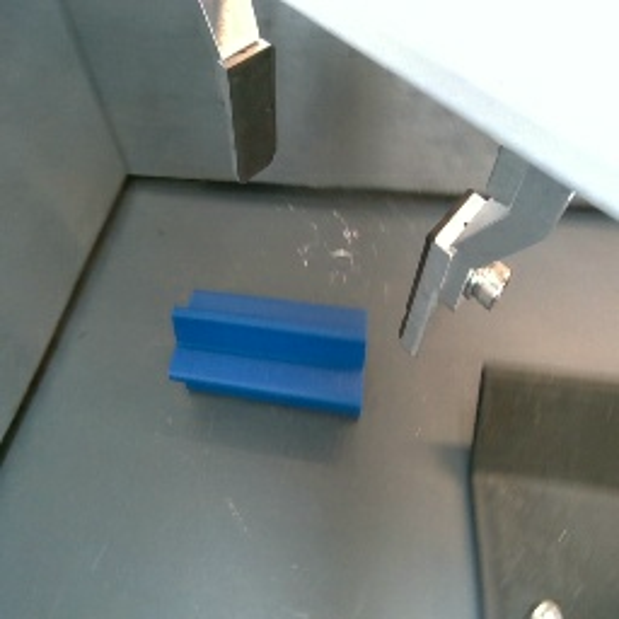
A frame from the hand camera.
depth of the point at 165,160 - 29.6cm
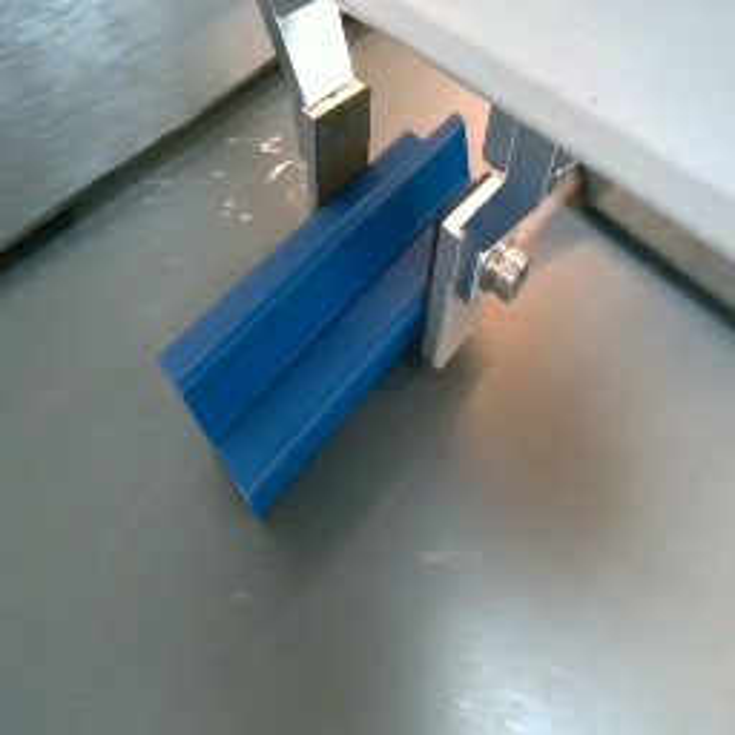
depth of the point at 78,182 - 18.4cm
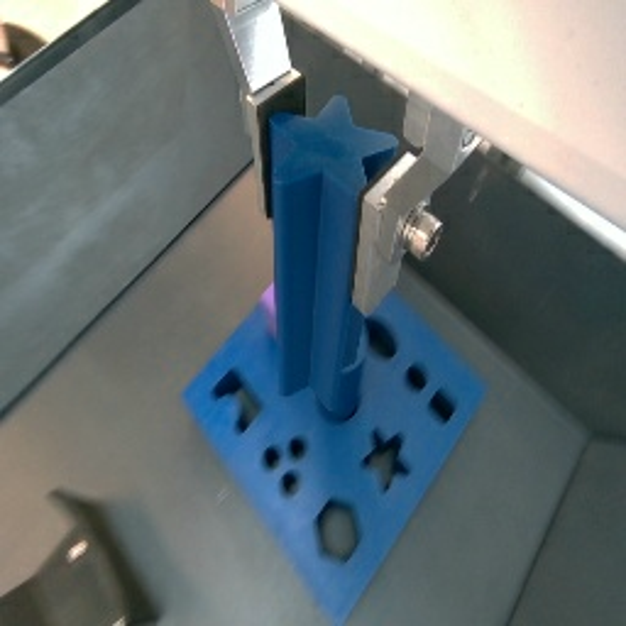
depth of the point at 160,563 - 39.6cm
